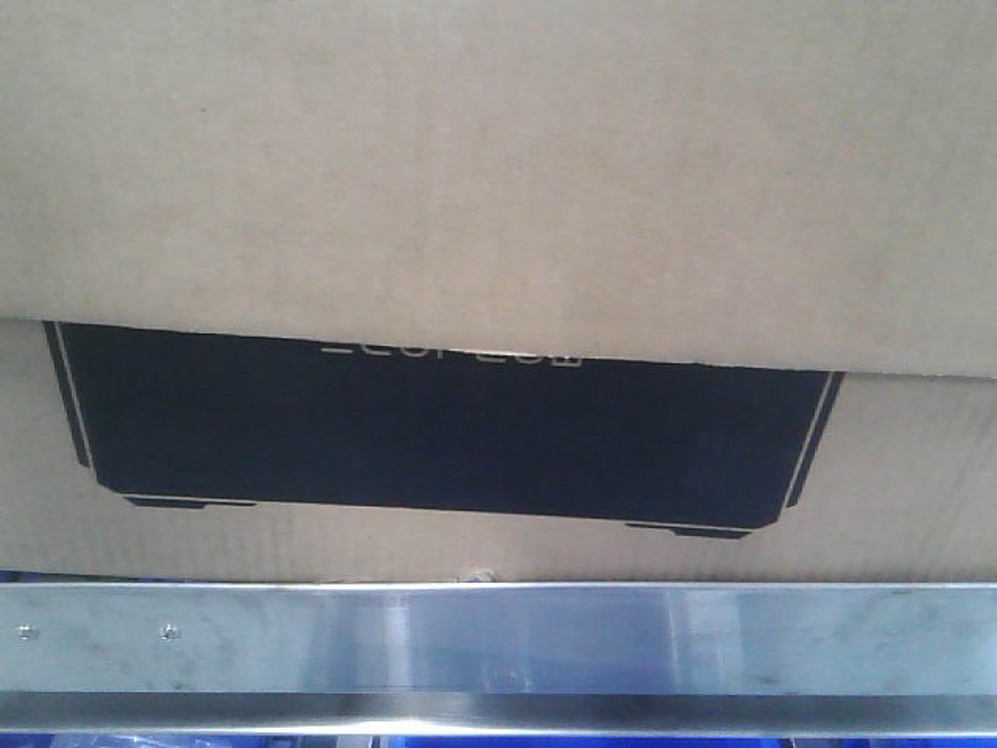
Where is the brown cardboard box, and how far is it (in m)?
(243, 340), 0.242 m
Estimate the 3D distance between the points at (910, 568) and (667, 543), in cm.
9.5
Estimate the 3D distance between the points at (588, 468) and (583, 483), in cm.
0.7
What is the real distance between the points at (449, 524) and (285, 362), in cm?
8.6
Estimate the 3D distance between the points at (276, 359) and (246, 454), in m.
0.04
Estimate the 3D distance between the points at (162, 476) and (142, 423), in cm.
2.3
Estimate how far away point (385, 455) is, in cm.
26.7
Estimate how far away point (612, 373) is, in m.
0.25
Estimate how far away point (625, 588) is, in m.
0.29
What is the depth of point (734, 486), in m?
0.27
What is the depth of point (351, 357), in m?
0.25
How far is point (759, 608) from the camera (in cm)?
29.6
